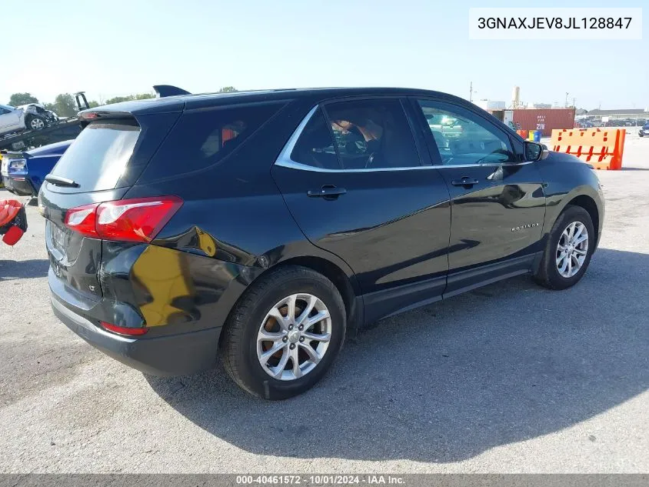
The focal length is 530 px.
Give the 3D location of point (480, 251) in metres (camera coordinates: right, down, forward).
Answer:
(1.20, 0.06, 4.09)

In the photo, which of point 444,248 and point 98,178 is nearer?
point 98,178

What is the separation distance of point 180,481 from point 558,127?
2277 inches

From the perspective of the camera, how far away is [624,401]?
10.1ft

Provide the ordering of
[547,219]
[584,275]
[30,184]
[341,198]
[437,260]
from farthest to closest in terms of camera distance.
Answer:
[30,184] → [584,275] → [547,219] → [437,260] → [341,198]

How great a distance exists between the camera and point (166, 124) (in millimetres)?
2826

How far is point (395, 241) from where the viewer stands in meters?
3.50

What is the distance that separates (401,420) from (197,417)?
1.16 meters

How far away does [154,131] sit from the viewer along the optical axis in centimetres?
279

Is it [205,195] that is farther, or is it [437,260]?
[437,260]

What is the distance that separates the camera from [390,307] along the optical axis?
364 cm

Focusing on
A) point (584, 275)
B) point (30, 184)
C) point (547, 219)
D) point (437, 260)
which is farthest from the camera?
point (30, 184)

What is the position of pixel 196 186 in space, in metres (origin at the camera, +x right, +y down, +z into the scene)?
(-0.66, -0.29, 2.76)

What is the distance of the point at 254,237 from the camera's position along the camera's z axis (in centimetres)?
286

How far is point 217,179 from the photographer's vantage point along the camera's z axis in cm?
283

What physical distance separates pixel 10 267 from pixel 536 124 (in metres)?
53.7

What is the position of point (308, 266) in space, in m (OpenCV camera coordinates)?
(-0.10, 0.14, 3.23)

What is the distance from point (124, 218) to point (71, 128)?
1691 centimetres

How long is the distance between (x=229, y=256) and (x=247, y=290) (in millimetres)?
245

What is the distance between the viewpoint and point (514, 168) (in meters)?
4.30

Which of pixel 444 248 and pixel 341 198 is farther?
pixel 444 248

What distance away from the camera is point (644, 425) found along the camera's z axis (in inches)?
113

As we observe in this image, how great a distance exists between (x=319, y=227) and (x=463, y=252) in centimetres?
136
